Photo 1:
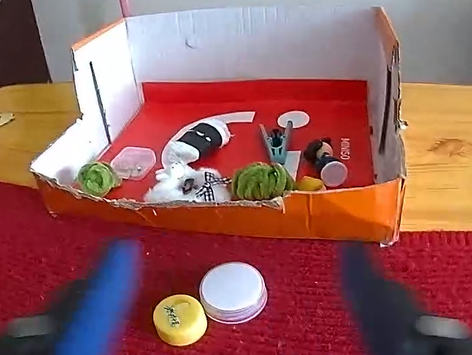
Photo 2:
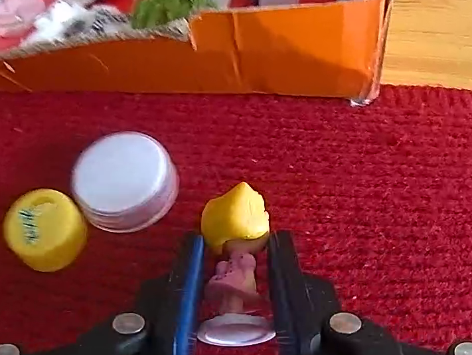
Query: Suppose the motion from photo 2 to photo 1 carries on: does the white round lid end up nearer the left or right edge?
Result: Right
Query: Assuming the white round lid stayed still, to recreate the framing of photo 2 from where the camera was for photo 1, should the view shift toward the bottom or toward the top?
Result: Toward the bottom
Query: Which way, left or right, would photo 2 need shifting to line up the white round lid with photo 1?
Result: Right
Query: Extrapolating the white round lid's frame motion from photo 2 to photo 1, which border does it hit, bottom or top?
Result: Bottom
